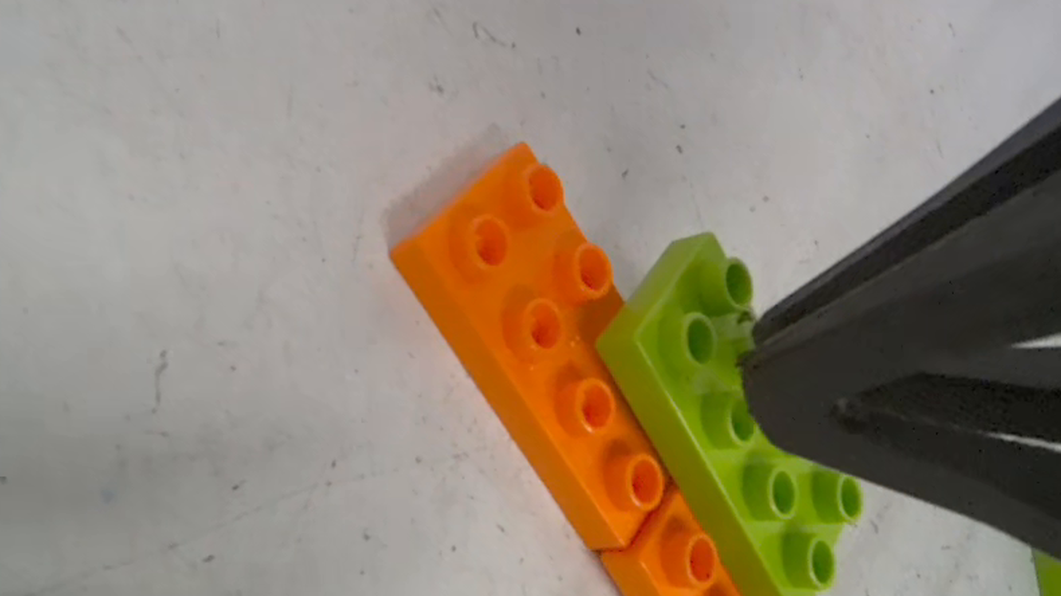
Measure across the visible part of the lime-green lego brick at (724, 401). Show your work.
Actual size ~ 6.6 cm
Opposite edges: (650, 273), (829, 581)
Size in the image = sqrt((829 - 650)**2 + (581 - 273)**2) = 356 px
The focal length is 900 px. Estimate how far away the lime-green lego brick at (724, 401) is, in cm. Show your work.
Distance = focal length * actual size / size in the image = 900 * 6.6 / 356 = 16.7 cm
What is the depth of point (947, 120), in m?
0.295
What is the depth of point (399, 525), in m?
0.141
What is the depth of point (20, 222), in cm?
11.5
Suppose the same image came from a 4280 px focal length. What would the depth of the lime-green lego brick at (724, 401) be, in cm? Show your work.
Distance = focal length * actual size / size in the image = 4280 * 6.6 / 356 = 79.3 cm
